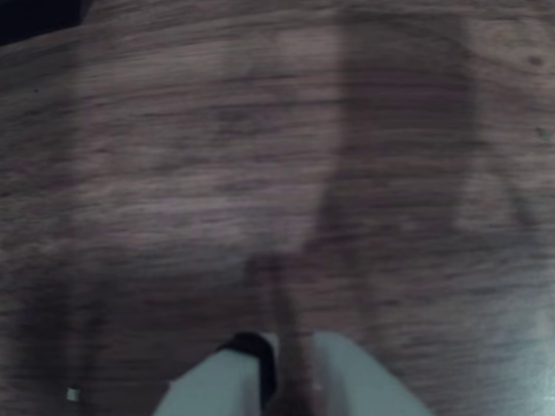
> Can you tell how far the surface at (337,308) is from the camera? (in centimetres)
Seen from the camera, the surface at (337,308) lies at a depth of 12.1 centimetres.
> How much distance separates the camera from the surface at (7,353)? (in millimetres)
The z-distance from the camera to the surface at (7,353) is 121 millimetres.
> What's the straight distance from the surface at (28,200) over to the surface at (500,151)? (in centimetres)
The segment joining the surface at (28,200) and the surface at (500,151) has a length of 14.4 centimetres.
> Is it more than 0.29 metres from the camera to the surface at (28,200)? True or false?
False.
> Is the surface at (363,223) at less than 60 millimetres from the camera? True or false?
False.
